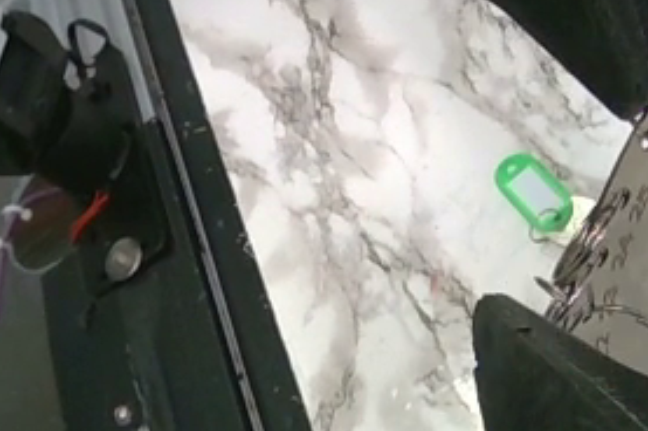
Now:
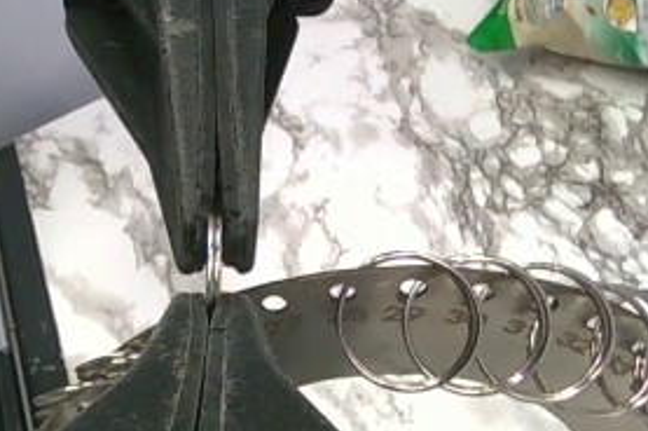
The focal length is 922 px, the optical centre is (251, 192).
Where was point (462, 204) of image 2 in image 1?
out of view
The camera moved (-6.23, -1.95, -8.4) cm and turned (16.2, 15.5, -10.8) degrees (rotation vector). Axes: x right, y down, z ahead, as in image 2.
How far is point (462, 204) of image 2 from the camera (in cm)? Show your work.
Same point in image 1: out of view, so can't triangulate
Depth ≈ 64.4 cm
